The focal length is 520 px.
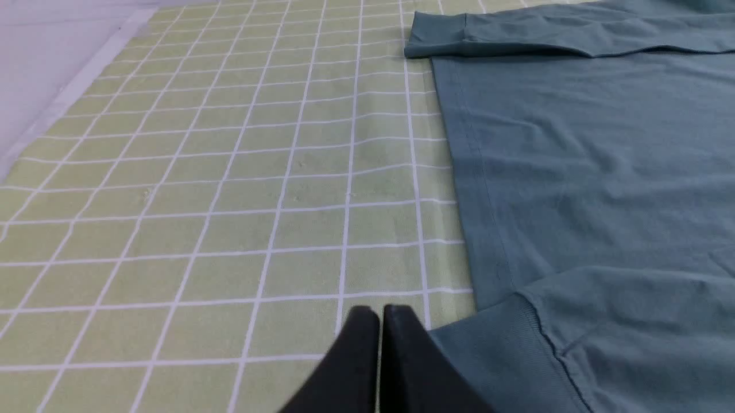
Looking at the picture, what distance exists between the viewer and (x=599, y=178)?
13.72 inches

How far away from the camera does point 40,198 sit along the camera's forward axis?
38.8cm

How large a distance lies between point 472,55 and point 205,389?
0.396 metres

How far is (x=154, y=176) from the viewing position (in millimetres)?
399

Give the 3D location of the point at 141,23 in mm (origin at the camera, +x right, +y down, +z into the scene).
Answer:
(-296, -245, 673)

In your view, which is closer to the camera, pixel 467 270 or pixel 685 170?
pixel 467 270

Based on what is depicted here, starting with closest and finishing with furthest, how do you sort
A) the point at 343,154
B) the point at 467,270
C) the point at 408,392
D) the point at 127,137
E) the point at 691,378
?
the point at 408,392 → the point at 691,378 → the point at 467,270 → the point at 343,154 → the point at 127,137

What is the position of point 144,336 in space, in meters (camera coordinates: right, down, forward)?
(-0.122, 0.067, 0.281)

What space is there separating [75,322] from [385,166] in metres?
0.220

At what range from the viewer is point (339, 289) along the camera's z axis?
0.966ft

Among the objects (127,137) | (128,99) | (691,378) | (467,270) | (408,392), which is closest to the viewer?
(408,392)

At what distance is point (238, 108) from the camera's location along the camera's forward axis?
18.67 inches

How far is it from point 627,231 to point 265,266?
8.56 inches

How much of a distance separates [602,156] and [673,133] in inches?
2.45

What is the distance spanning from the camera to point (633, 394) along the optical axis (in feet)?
0.758

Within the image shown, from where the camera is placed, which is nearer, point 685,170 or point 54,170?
point 685,170

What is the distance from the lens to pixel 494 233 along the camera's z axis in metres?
0.317

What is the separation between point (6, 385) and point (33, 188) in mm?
188

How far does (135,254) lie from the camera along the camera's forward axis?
332 millimetres

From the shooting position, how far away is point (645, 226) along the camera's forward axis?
12.25 inches

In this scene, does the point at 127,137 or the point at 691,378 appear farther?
the point at 127,137

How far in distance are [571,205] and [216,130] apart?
0.292m

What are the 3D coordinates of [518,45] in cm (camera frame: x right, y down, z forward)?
(13.9, -15.8, 49.0)
